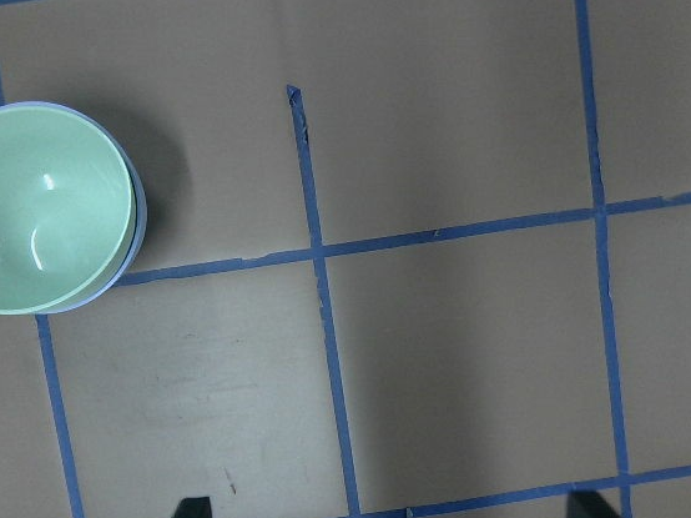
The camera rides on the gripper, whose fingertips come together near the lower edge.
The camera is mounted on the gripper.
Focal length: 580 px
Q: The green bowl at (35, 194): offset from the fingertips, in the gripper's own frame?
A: 26.1 centimetres to the left, 10.7 centimetres up, 31.8 centimetres forward
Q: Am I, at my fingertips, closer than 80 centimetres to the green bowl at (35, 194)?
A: Yep
